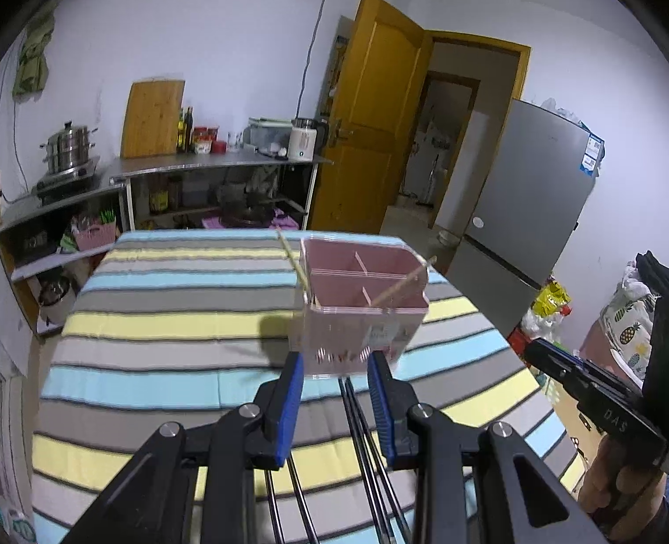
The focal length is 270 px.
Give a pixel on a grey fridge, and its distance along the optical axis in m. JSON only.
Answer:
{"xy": [535, 198], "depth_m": 0.922}

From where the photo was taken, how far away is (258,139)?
4.656 ft

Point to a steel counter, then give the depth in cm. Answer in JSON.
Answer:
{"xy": [215, 163], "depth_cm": 107.0}

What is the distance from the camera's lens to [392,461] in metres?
0.06

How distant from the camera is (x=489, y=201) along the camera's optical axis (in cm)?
109.8

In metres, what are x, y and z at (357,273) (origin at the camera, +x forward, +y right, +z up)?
(0.301, 0.026, -0.002)

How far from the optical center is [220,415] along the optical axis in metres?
0.24

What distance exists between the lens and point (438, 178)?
373.5 centimetres

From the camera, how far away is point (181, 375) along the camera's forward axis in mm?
262

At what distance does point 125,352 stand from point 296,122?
1359 millimetres

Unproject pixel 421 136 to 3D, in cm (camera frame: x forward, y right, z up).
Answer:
(341.5, 124.4, 197.4)

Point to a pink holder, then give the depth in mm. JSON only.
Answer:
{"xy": [364, 294], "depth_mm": 306}

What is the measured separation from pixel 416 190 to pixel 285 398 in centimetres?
416.8

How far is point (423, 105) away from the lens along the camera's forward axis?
9.938 ft

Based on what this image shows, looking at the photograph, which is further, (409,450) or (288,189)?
(288,189)

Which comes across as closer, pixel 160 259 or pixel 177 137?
pixel 160 259

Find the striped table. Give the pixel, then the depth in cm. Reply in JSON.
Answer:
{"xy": [162, 321], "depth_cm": 31.7}

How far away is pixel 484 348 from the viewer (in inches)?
15.99

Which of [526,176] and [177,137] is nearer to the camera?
[526,176]

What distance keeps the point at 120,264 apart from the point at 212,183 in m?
1.23

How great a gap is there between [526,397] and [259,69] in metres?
1.90

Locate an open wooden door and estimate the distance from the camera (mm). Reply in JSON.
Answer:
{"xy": [368, 119], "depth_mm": 1600}
